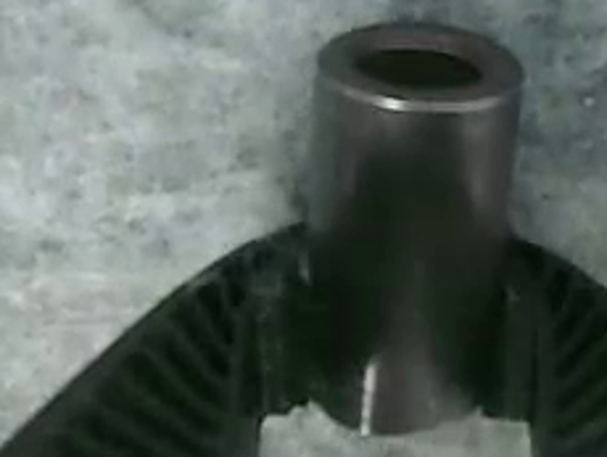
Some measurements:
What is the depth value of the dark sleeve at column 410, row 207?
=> 4.0 inches
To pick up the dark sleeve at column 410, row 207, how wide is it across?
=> 0.7 inches
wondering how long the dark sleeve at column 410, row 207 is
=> 1.5 inches
